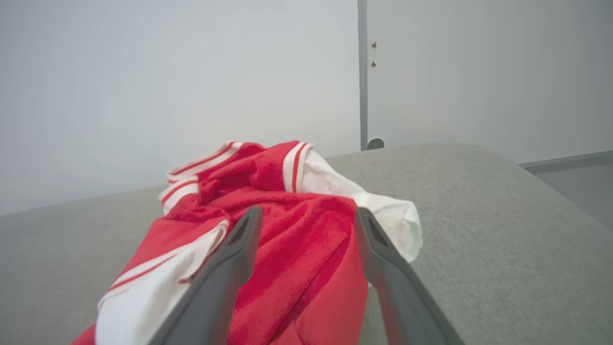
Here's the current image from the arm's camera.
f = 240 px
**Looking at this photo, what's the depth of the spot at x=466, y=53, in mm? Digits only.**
532

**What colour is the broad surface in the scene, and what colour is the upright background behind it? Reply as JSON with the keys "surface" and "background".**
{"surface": "grey", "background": "white"}

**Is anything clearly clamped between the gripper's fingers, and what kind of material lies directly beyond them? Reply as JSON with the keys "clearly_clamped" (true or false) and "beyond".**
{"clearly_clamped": false, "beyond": "fabric"}

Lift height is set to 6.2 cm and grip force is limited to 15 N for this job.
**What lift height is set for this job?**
6.2 cm

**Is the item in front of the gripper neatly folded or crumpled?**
Crumpled

